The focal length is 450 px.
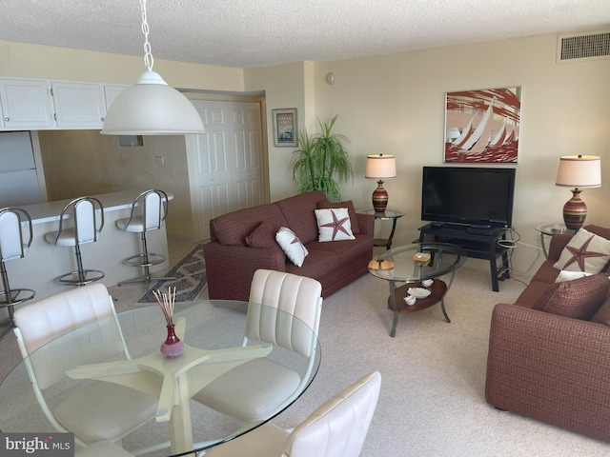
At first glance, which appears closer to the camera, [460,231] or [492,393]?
[492,393]

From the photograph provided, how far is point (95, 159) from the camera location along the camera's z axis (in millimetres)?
7289

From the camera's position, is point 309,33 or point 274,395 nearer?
point 274,395

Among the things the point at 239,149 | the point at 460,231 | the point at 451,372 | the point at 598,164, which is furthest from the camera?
the point at 239,149

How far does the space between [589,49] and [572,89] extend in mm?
358

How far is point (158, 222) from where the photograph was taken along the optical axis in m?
4.73

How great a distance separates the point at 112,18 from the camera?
3.39 meters

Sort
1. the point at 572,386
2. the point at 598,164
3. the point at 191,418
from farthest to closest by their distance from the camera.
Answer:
the point at 598,164, the point at 572,386, the point at 191,418

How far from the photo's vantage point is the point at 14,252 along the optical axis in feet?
12.0

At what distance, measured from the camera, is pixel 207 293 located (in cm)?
454

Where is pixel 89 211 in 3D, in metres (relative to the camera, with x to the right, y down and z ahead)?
(-1.96, -0.15, 4.11)

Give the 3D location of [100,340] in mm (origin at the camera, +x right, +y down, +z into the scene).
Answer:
(-1011, 554, 2236)

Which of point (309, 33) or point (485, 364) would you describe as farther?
point (309, 33)

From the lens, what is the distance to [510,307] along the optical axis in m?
2.42

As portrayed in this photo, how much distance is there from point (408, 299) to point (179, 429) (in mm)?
2302

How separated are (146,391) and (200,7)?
254 centimetres

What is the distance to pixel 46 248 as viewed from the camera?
14.1 ft

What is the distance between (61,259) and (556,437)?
4.32m

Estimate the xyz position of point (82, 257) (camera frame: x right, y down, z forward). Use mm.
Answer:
(-2266, 296, 4605)

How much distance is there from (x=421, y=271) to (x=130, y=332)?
2.19 meters

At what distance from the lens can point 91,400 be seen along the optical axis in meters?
1.91

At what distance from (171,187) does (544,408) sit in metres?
5.40

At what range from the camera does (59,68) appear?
4.50 metres
